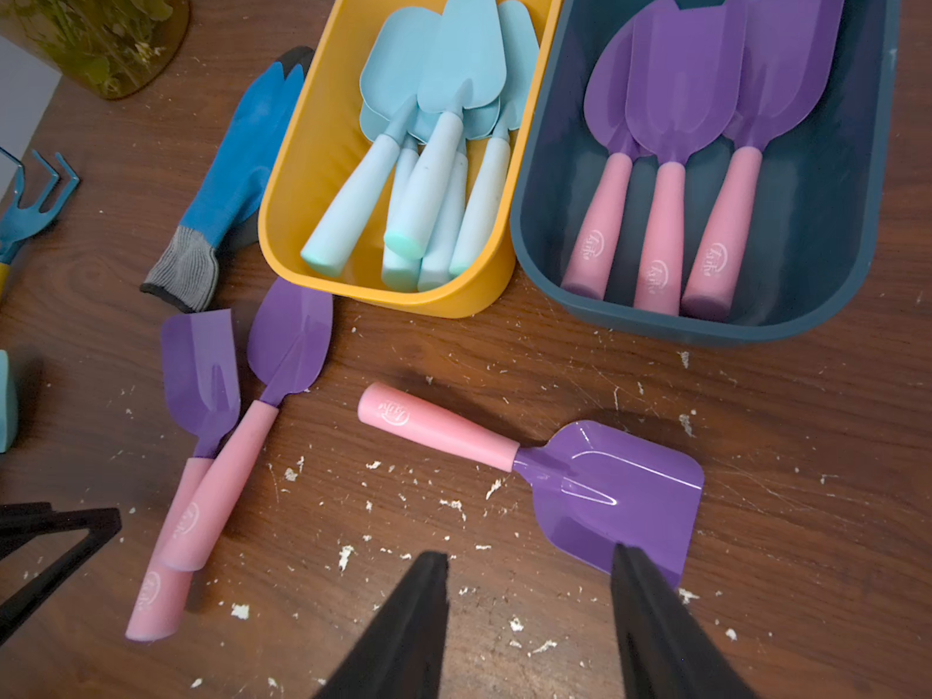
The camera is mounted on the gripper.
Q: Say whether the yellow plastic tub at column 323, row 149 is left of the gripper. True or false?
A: True.
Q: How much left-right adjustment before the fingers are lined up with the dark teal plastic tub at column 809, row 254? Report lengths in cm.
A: 16.3 right
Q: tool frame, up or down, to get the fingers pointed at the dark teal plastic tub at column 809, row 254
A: up
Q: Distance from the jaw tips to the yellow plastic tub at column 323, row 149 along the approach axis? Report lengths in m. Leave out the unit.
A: 0.247
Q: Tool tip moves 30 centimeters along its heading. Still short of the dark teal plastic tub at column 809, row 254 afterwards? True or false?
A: False.
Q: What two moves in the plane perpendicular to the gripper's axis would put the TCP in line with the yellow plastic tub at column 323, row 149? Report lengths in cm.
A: 14.0 left / 8.1 up
